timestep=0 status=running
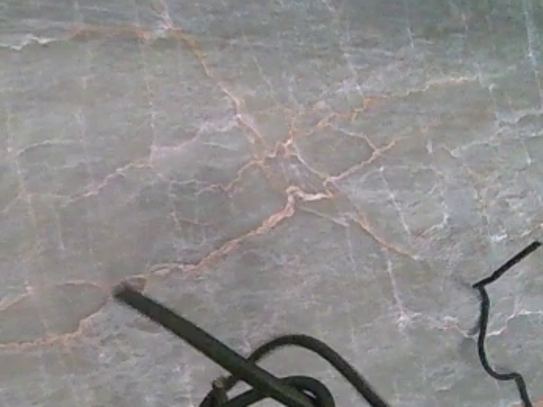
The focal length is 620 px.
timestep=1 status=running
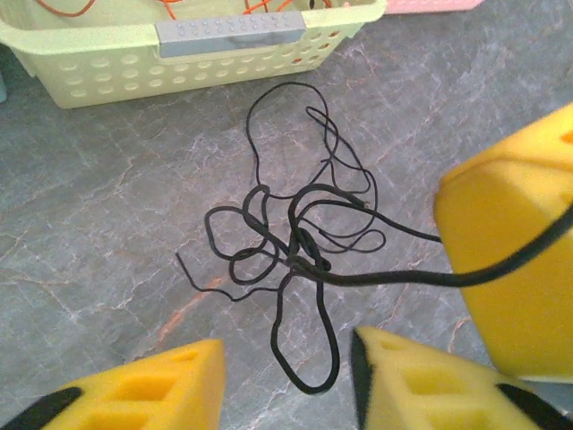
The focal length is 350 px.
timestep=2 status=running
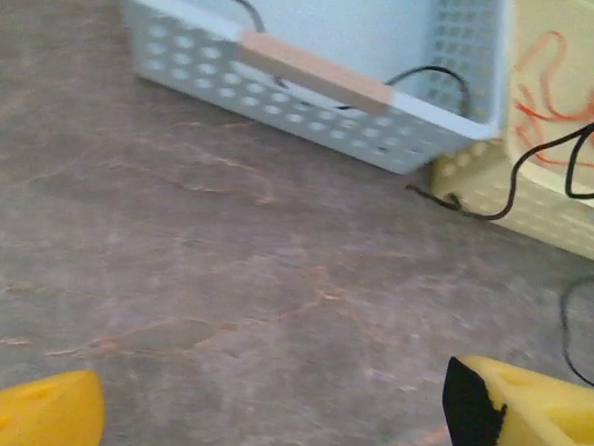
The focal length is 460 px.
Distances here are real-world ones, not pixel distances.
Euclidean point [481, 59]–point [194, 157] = 18.4 cm.
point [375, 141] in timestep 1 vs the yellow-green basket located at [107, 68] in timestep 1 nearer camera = The yellow-green basket located at [107, 68] in timestep 1.
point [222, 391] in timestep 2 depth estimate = 24.1 cm.
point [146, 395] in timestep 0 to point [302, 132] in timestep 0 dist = 9.8 cm.
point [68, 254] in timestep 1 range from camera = 20.6 cm.
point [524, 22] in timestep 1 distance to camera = 40.1 cm.
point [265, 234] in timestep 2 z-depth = 27.5 cm.
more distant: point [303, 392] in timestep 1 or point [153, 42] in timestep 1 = Point [303, 392] in timestep 1.
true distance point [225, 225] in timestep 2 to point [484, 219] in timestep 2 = 18.2 cm.
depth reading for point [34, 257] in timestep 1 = 20.0 cm.
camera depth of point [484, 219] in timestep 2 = 32.6 cm.
